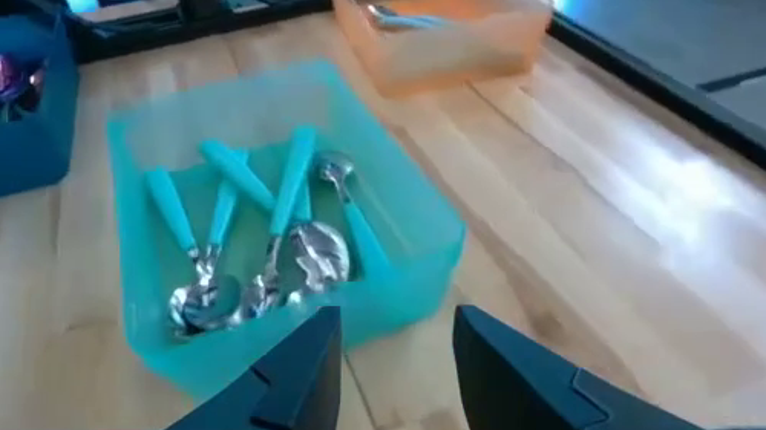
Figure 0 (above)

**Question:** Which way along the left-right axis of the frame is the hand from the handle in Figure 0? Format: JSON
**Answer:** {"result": "right"}

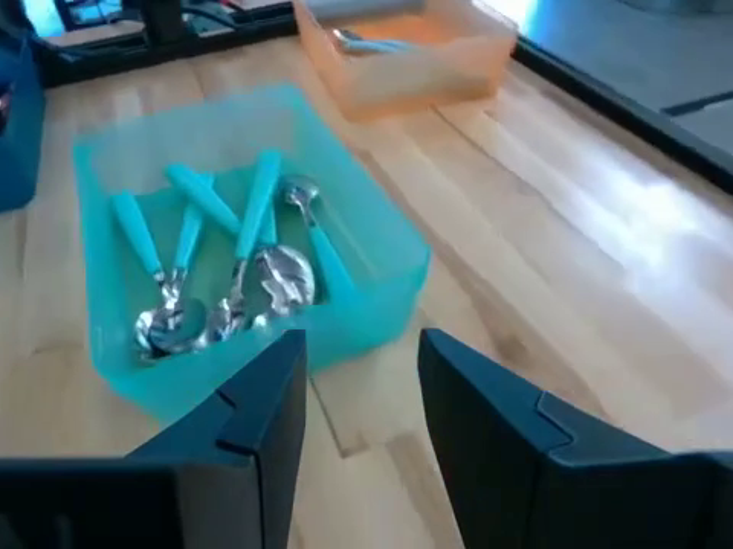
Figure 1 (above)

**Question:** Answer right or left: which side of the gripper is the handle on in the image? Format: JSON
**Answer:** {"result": "left"}

